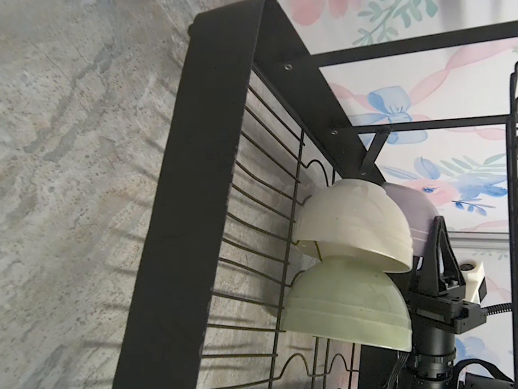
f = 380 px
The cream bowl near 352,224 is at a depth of 30.3 centimeters.
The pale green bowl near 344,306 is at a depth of 28.7 centimeters.
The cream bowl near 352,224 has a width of 6.3 centimeters.
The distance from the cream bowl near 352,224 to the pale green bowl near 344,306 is 5.9 centimeters.
